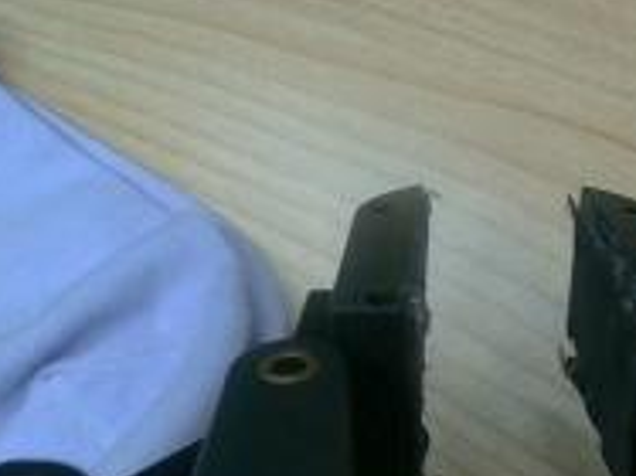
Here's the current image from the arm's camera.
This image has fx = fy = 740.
Prompt: Which has the lower depth value, point x=280, y=11 or point x=290, y=171?
Response: That's point x=290, y=171.

Prompt: Say the depth of point x=161, y=253. In inches, please.
Response: Roughly 5.6 inches.

Prompt: Looking at this photo, what's the depth of point x=270, y=151 (inches)?
Response: Close to 6.6 inches.

Prompt: How far away does point x=307, y=45 sit from the point where this was shot (inches)?
Response: I'd say 7.1 inches.

Prompt: Distance of point x=107, y=263 from the lens (inches)?
Response: Point x=107, y=263 sits about 5.7 inches away.

Prompt: Please tell me the depth of point x=188, y=130 as seen from the camera. In inches, please.
Response: Approximately 6.8 inches.

Prompt: Now find how far point x=270, y=151 is from point x=280, y=11. In inches, please.
Response: The distance is about 1.7 inches.

